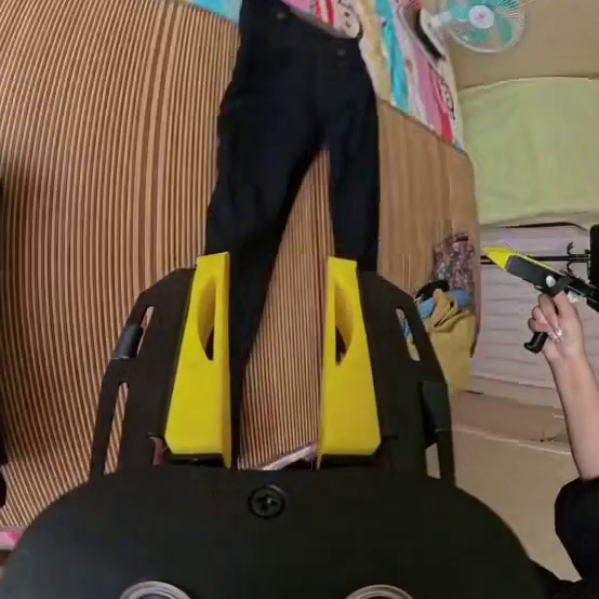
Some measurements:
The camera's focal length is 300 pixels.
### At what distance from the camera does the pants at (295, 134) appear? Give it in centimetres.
The pants at (295, 134) sits about 49.7 cm away.

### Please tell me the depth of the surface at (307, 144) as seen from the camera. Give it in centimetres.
52.2 cm.

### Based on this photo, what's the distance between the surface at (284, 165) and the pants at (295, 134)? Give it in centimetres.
Just about 6.9 cm.

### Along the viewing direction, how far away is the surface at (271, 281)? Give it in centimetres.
Depth: 52.6 cm.

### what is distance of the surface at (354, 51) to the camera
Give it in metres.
The surface at (354, 51) sits about 0.627 m away.

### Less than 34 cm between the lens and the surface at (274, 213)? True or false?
false

